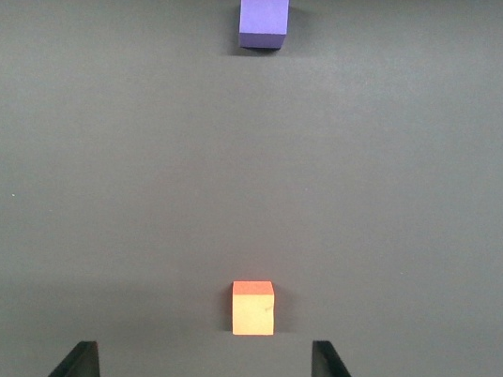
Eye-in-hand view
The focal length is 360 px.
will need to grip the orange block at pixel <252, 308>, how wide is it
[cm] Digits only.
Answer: 6.2
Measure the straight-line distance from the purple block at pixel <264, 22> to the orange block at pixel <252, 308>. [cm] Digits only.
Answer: 39.2
